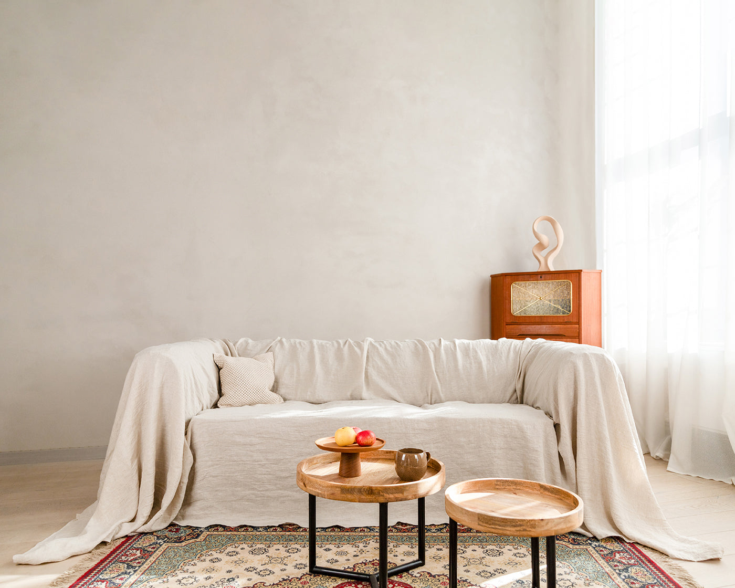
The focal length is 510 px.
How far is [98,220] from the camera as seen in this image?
3.40 meters

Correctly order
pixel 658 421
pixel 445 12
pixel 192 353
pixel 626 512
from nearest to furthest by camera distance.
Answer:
pixel 626 512
pixel 192 353
pixel 658 421
pixel 445 12

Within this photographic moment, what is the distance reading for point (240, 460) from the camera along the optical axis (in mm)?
2240

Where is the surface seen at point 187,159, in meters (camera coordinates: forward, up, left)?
(3.51, 0.93, 1.25)

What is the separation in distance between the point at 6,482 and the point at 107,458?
3.88ft

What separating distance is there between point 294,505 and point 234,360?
890 millimetres

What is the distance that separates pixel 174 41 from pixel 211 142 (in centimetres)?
74

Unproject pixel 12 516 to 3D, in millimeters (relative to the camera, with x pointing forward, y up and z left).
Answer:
(2346, -1028, 1638)

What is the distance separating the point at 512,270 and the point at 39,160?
3.41 m

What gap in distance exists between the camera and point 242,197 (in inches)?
141

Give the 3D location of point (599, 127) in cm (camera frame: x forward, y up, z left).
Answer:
(380, 124, -173)

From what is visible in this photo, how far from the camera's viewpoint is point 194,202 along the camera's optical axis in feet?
11.5

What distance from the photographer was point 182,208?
3494 millimetres

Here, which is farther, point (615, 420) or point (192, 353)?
point (192, 353)

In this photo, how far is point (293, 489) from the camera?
223 centimetres

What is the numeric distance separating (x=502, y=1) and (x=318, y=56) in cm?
156

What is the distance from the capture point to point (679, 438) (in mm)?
2939

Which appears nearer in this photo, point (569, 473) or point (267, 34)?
point (569, 473)

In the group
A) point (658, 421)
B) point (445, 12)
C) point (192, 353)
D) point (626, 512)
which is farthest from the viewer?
point (445, 12)

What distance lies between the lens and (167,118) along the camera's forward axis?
3502mm

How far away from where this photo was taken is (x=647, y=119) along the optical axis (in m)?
3.34

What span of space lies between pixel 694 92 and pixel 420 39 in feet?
6.27
